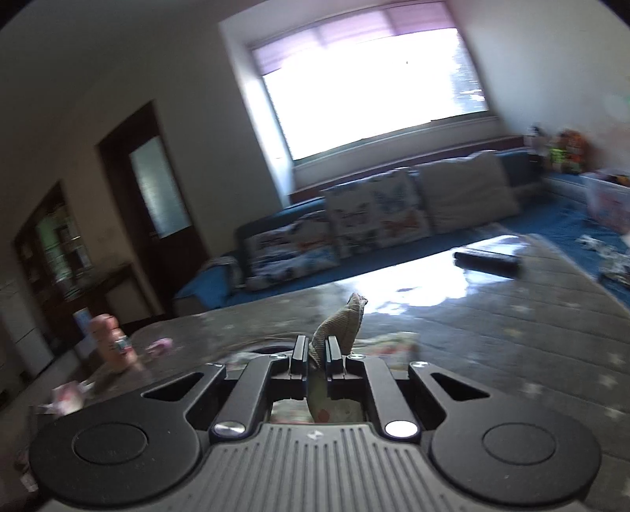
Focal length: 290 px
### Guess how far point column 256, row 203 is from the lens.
Maybe 85.7 in.

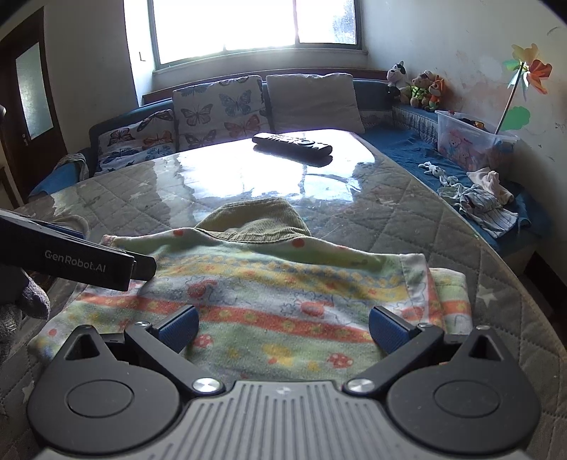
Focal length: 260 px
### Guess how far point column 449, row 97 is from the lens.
Maybe 49.7 in.

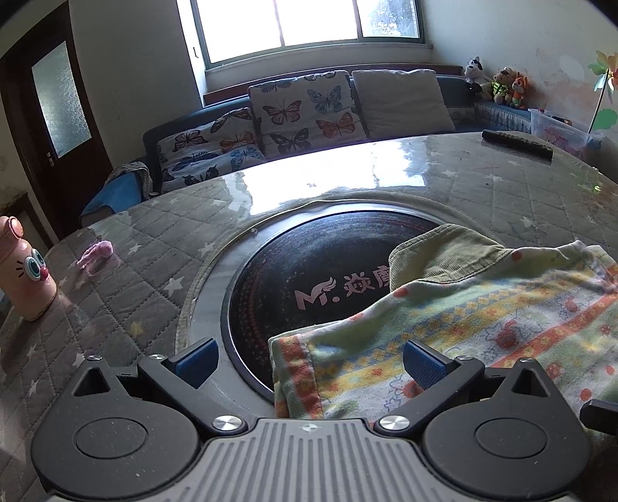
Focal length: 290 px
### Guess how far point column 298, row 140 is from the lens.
Maybe 60.1 in.

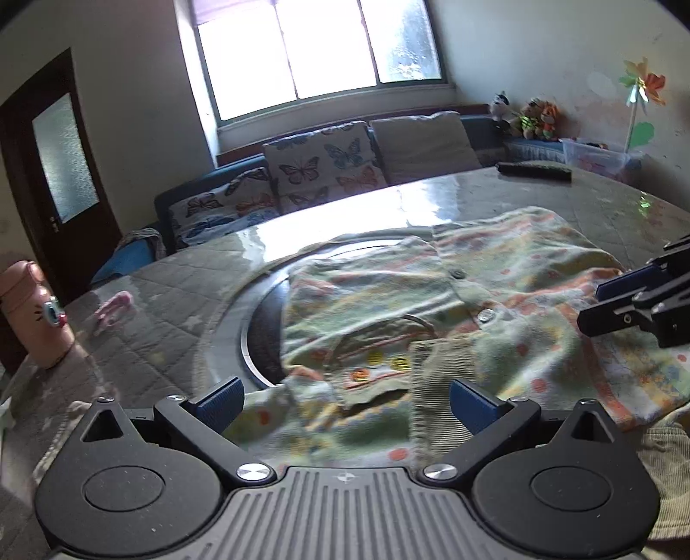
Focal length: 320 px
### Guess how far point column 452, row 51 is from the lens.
Maybe 81.8 in.

